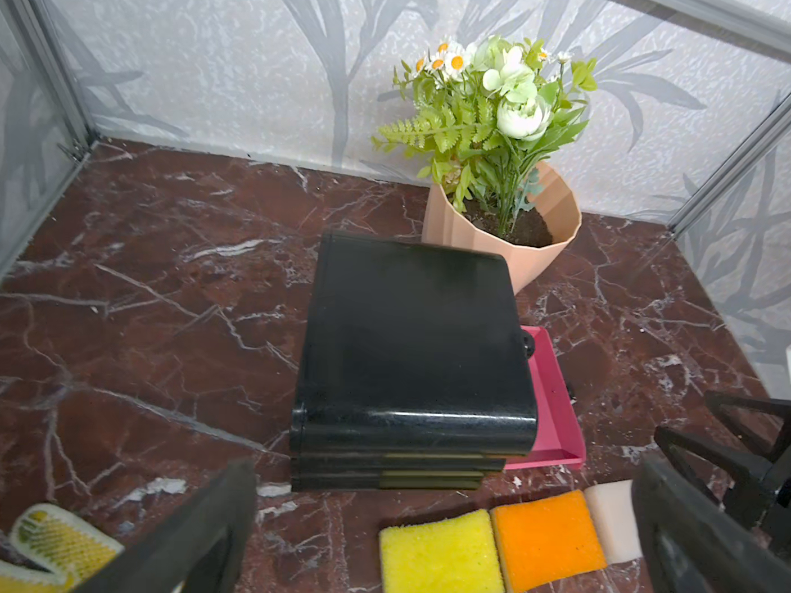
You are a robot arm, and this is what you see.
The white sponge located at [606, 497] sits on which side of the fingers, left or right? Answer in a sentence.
Measured against the claw, the white sponge located at [606, 497] lies right.
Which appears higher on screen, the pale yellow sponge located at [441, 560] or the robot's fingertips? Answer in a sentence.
The robot's fingertips are higher in the frame.
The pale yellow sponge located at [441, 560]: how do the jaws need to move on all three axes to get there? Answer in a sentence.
To touch the pale yellow sponge located at [441, 560], the robot must shift its gripper 0.1 cm right, 31.9 cm down and 14.5 cm forward.
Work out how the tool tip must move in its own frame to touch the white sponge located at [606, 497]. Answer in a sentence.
The gripper should go 19.5 cm right, 34.1 cm down and 21.9 cm forward.
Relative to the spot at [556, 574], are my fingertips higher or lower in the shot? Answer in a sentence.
The fingertips are higher in the shot.
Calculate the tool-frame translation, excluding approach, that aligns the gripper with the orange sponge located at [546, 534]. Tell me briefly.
Shift 11.4 cm right and 33.9 cm down.
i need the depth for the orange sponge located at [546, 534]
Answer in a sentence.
The orange sponge located at [546, 534] sits 40.7 cm from the camera.
